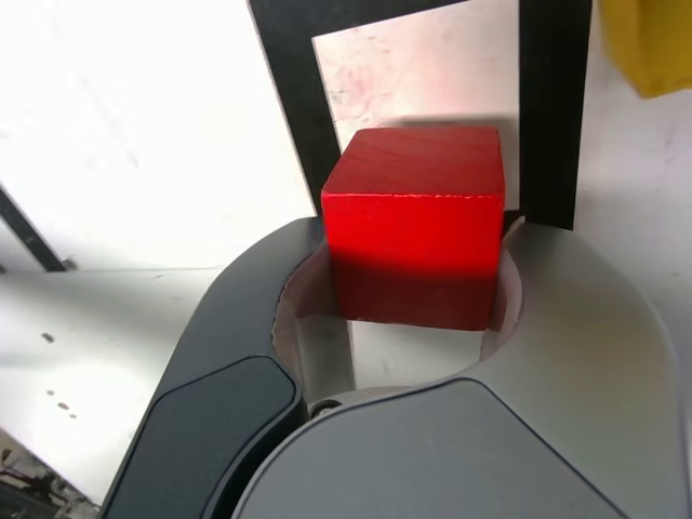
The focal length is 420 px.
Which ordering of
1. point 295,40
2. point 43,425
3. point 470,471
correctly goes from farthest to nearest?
point 43,425, point 295,40, point 470,471

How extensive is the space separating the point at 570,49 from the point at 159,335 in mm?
261

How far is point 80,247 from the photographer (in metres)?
0.234

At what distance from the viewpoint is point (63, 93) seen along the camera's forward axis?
173mm

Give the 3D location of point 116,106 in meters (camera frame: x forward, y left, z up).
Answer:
(0.170, 0.092, 0.063)

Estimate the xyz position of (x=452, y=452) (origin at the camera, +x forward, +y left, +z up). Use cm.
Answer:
(5.5, -1.4, -2.5)

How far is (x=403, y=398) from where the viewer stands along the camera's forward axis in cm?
6.2

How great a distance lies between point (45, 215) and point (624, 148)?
265mm

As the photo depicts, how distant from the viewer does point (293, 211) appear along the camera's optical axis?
181 mm

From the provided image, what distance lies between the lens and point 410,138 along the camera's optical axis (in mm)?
118

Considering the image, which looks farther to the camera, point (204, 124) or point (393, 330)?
point (393, 330)

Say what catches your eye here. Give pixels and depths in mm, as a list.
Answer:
- yellow cube [648, 44]: 84 mm

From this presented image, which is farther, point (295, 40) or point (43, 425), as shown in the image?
point (43, 425)

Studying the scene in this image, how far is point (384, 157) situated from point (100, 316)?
245mm

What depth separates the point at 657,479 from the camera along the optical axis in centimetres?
5.1

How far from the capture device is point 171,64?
0.153 metres

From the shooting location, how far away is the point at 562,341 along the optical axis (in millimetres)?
69

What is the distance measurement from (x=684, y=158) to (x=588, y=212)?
30 mm
